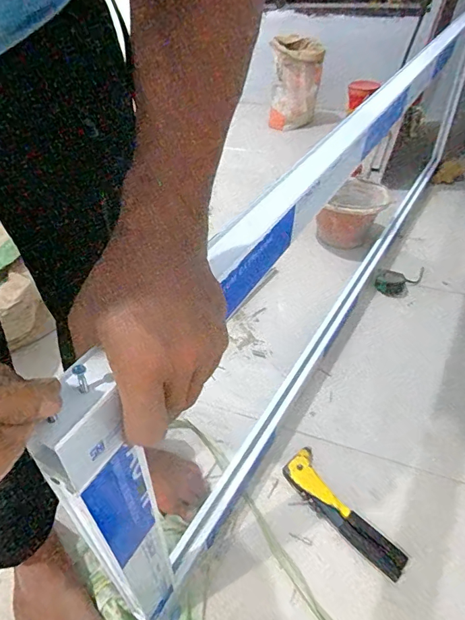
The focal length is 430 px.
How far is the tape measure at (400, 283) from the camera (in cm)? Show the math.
Endpoints: (374, 284), (421, 281)
Real size ~ 13.7 cm
Apparent size = sqrt((421 - 374)**2 + (284 - 281)**2) = 47 px
Distance = focal length * real size / apparent size = 430 * 13.7 / 47 = 125.3 cm
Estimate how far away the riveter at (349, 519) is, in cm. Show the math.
Endpoints: (292, 458), (399, 577)
Real size ~ 28.1 cm
Apparent size = sqrt((399 - 292)**2 + (577 - 458)**2) = 160 px
Distance = focal length * real size / apparent size = 430 * 28.1 / 160 = 75.5 cm
